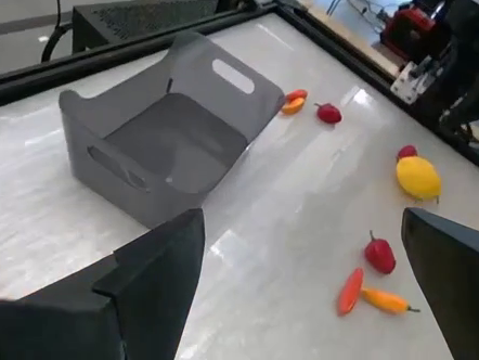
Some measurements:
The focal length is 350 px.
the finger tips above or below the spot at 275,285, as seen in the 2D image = above
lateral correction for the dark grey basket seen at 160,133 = left
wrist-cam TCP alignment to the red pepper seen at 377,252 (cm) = 10.7 right / 16.3 down
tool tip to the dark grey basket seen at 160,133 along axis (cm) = 28.0
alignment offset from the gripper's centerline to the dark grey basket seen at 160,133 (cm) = 13.2 left / 4.1 down
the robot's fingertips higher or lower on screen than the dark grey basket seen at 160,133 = lower
